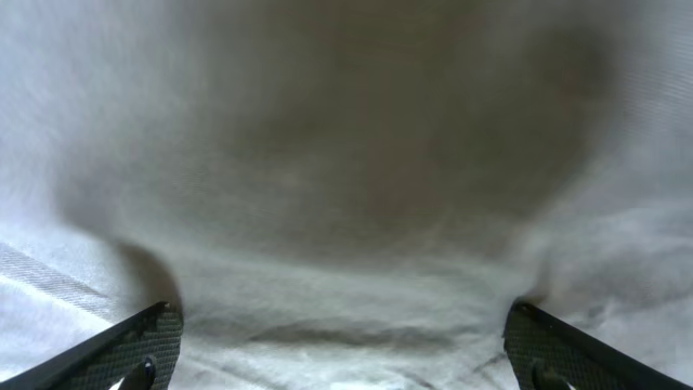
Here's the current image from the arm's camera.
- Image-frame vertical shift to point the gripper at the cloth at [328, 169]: Up
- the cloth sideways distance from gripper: Left 3 mm
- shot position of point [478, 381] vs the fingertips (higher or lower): Lower
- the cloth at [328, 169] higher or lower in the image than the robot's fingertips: Higher
